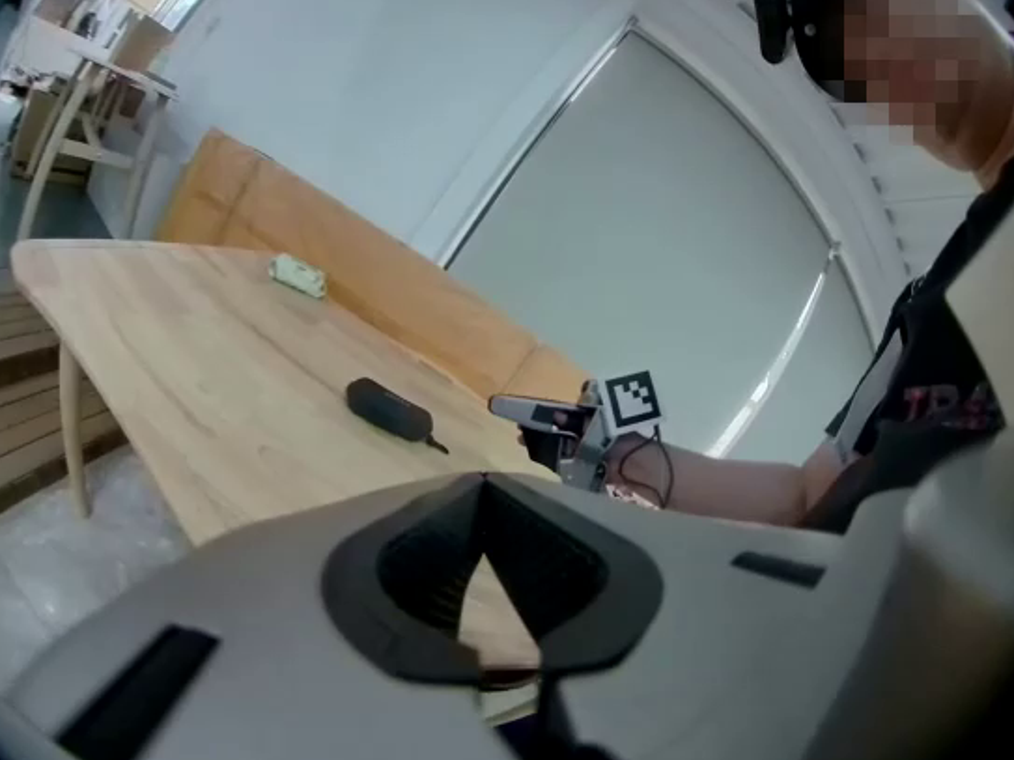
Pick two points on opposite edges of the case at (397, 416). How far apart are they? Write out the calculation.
Physical size ~ 17.0 cm
Opposite edges: (346, 388), (432, 436)
Size in the image = sqrt((432 - 346)**2 + (436 - 388)**2) = 98 px
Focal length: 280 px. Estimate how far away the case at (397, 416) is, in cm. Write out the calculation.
Distance = focal length * physical size / size in the image = 280 * 17.0 / 98 = 48.6 cm
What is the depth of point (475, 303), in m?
0.856
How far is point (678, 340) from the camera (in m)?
1.078
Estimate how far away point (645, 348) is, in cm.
108.3
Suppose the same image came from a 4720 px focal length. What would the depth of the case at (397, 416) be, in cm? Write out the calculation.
Distance = focal length * physical size / size in the image = 4720 * 17.0 / 98 = 818.8 cm
